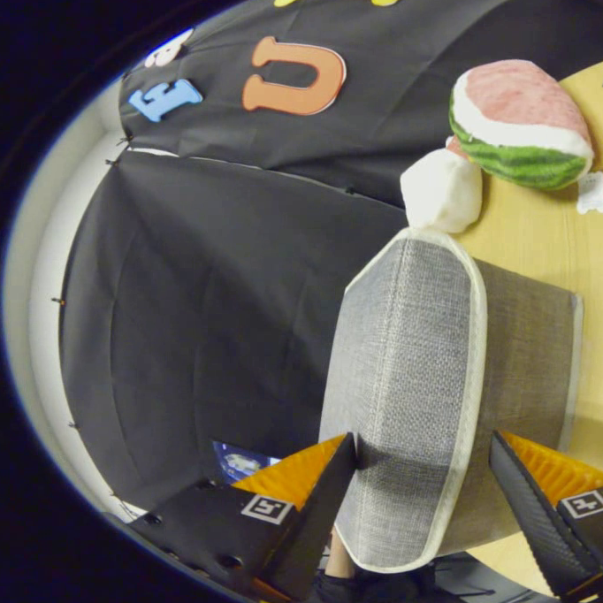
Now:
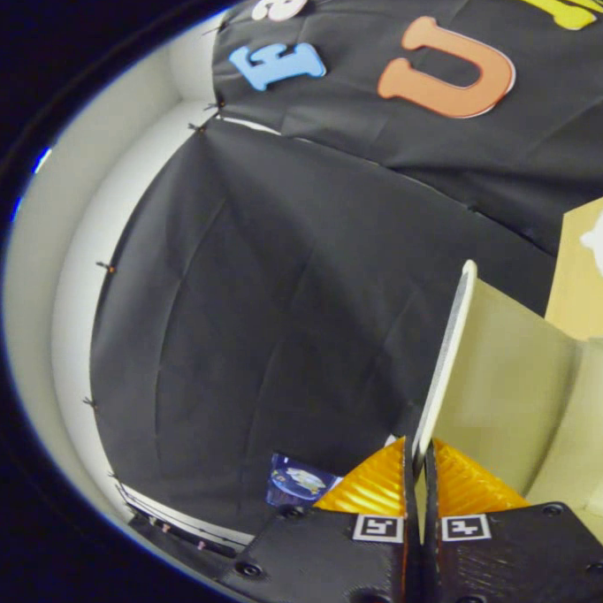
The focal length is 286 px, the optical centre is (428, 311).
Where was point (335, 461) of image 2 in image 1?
[274, 444]
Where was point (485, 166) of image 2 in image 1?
[346, 151]
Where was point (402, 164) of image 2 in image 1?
[279, 163]
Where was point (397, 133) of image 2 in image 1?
[267, 137]
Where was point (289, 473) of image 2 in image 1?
[227, 458]
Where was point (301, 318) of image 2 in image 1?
[212, 316]
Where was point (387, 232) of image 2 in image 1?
[271, 227]
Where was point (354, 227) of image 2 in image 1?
[243, 228]
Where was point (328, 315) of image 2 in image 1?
[233, 309]
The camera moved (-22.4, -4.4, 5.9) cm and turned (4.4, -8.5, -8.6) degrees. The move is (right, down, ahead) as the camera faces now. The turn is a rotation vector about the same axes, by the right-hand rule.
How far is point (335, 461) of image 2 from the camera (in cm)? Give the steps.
In image 1: (274, 444)
Lens distortion: too large to triangulate
Estimated depth ≈ 82.4 cm
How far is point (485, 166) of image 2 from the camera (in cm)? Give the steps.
In image 1: (346, 151)
Lens distortion: too large to triangulate
Estimated depth ≈ 71.0 cm
